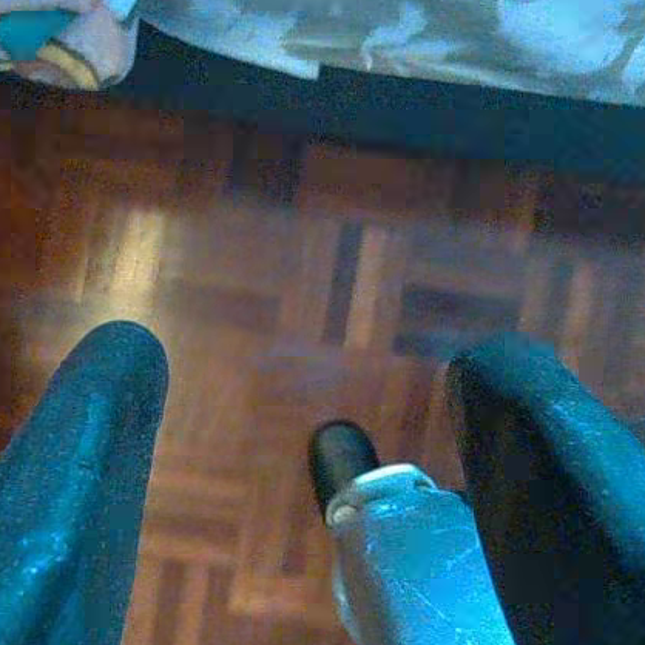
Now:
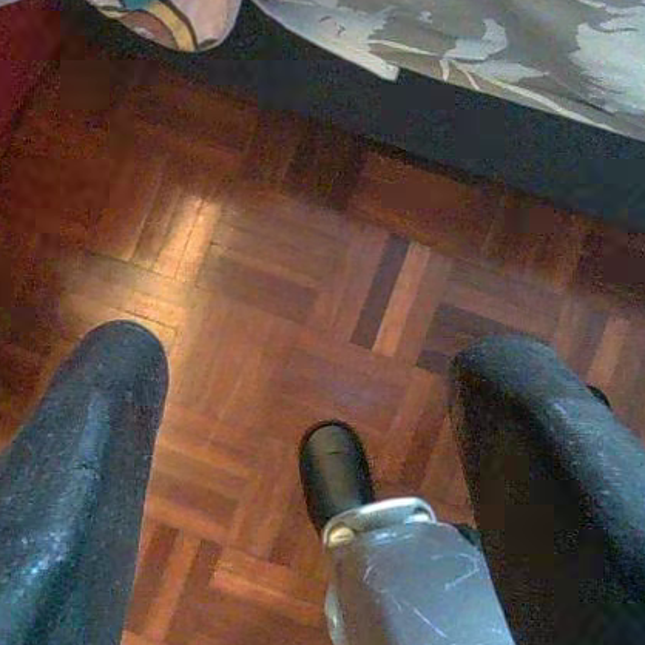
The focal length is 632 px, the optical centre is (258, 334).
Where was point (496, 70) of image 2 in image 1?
[419, 52]
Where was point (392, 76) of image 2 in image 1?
[313, 74]
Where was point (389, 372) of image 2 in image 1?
[367, 364]
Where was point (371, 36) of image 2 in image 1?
[282, 38]
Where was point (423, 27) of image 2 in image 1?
[335, 21]
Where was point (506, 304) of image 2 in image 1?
[472, 274]
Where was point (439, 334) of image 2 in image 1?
[410, 315]
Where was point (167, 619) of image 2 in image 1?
out of view
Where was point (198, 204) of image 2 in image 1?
[140, 230]
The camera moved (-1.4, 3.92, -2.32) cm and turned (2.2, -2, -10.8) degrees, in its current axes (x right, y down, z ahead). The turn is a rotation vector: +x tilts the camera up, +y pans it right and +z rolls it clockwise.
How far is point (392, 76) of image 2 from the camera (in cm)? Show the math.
In image 1: (313, 74)
Lens distortion: small
Without the rotation = (313, 74) rotated by (-2.2, 2, 10.8) degrees = (379, 117)
Parallax in y = 117 - 76 = 41 px
Pixels from centre = 117 - 334 = -217 px
Depth = (focal length × move down - pixels from centre × move ahead) / parallax = (632 × 3.92 - (-217) × (-2.32)) / 41 = (2477.44 - 503.44) / 41 = 1974 / 41 = 48.1 cm
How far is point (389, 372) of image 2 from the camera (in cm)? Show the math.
In image 1: (367, 364)
Lens distortion: small
Without the rotation = (367, 364) rotated by (-2.2, 2, 10.8) degrees = (380, 411)
Parallax in y = 411 - 372 = 39 px
Pixels from centre = 411 - 334 = 77 px
Depth = (focal length × move down - pixels from centre × move ahead) / parallax = (632 × 3.92 - 77 × (-2.32)) / 39 = (2477.44 - (-178.64)) / 39 = 2656.08 / 39 = 68.1 cm
